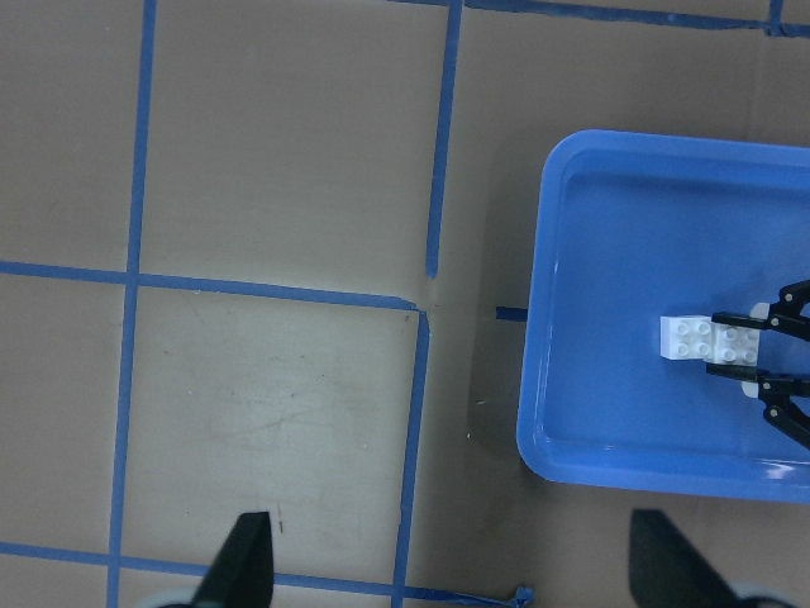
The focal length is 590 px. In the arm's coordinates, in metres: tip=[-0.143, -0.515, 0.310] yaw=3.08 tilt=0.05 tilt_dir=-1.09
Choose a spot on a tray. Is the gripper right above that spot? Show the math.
Tray: at (544, 318)
Going straight down, the gripper lands at: (434, 352)
Error right in the image ≈ 0.082 m
Error up in the image ≈ 0.030 m
Image right, in the arm's axes = (cos(yaw), sin(yaw)) = (cos(3.08), sin(3.08)) = (-0.998, 0.062)
Image up, in the arm's axes = (-sin(yaw), cos(yaw)) = (-0.062, -0.998)
Move = error right × image right + error up × image up = 0.082 × (-0.998, 0.062) + 0.030 × (-0.062, -0.998) = (-0.084, -0.025) m
Target = tip + move = (-0.143, -0.515) + (-0.084, -0.025) = (-0.227, -0.540) m
Distance to move = √((-0.084)² + (-0.025)²) = 0.088 m
Lined up (within 0.02 m)? 0.088 ≥ 0.02, so no
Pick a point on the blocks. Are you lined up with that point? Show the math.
Blocks: at (695, 337)
Going straight down, the gripper lands at: (434, 352)
Error right in the image ≈ 0.198 m
Error up in the image ≈ 0.014 m
Image right, in the arm's axes = (cos(yaw), sin(yaw)) = (cos(3.08), sin(3.08)) = (-0.998, 0.062)
Image up, in the arm's axes = (-sin(yaw), cos(yaw)) = (-0.062, -0.998)
Move = error right × image right + error up × image up = 0.198 × (-0.998, 0.062) + 0.014 × (-0.062, -0.998) = (-0.198, -0.002) m
Target = tip + move = (-0.143, -0.515) + (-0.198, -0.002) = (-0.341, -0.517) m
Distance to move = √((-0.198)² + (-0.002)²) = 0.198 m
Lined up (within 0.02 m)? 0.198 ≥ 0.02, so no
